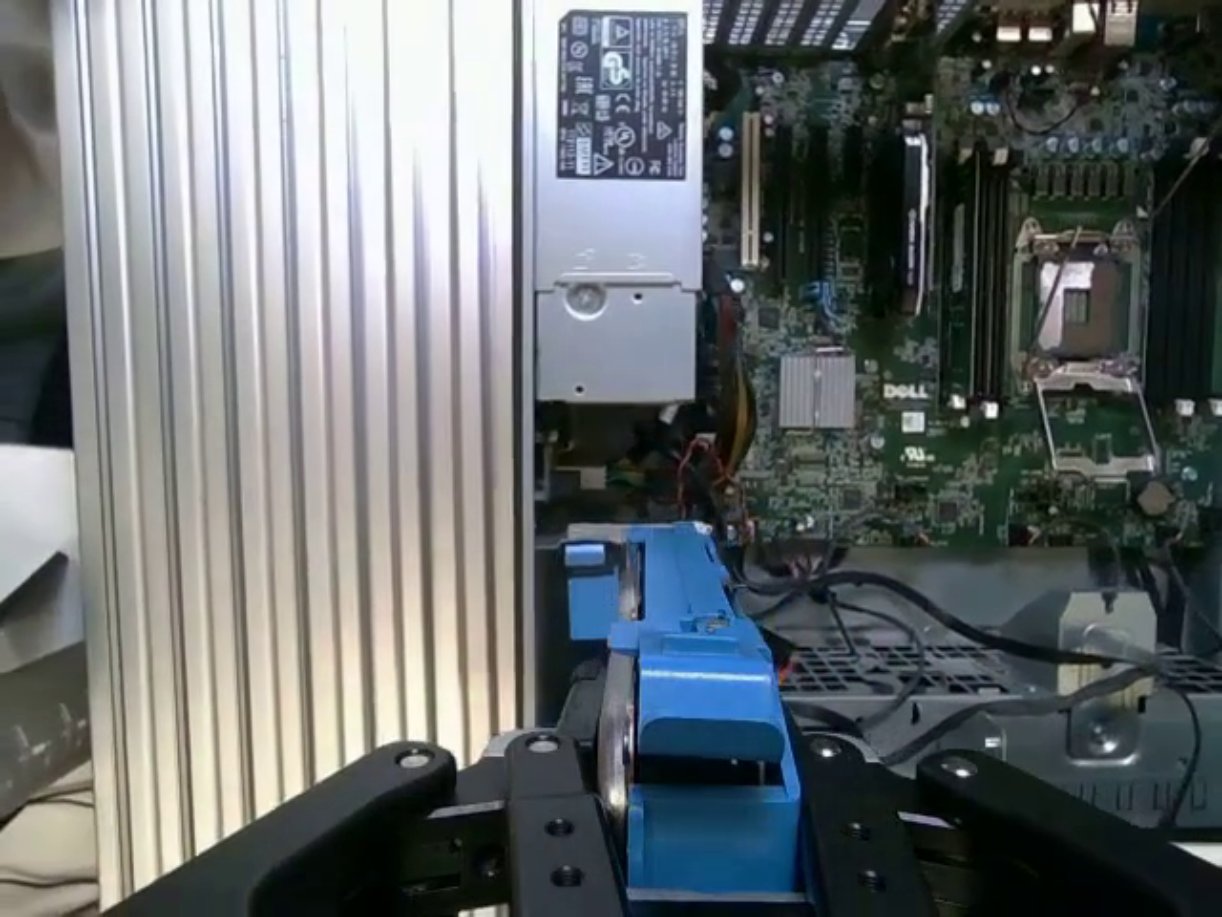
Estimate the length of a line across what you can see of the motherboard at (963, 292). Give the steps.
Real span ~ 28.5 cm
Edge pixels: (961, 58), (967, 545)
Span in pixels = sqrt((967 - 961)**2 + (545 - 58)**2) = 487 px
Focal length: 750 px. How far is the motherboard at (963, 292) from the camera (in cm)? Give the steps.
Distance = focal length * real span / span in pixels = 750 * 28.5 / 487 = 43.9 cm
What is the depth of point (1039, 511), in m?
0.448
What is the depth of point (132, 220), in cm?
45.4
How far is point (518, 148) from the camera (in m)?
0.290
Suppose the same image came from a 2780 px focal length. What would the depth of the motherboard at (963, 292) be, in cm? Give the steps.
Distance = focal length * real span / span in pixels = 2780 * 28.5 / 487 = 162.7 cm
